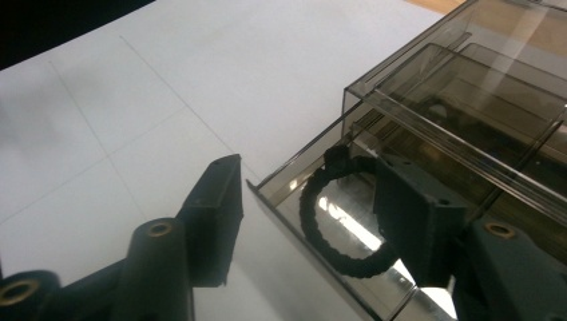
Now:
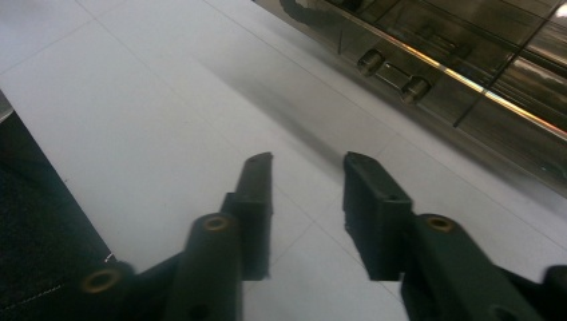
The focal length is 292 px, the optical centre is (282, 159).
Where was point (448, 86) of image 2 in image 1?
moved
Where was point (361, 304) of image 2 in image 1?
out of view
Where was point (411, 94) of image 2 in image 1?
moved
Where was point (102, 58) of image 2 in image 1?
[105, 209]
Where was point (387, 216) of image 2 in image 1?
on the gripper
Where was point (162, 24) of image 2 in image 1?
[174, 169]
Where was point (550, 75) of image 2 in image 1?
out of view
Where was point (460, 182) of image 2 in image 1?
out of view
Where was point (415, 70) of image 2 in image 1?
moved
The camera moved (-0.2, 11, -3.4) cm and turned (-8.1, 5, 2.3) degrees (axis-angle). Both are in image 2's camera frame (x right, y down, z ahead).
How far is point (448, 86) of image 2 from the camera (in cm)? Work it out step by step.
In image 1: it moved, so can't triangulate
Depth ≈ 12.6 cm
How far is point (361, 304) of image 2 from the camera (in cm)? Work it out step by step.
In image 1: out of view, so can't triangulate
Depth ≈ 17.0 cm
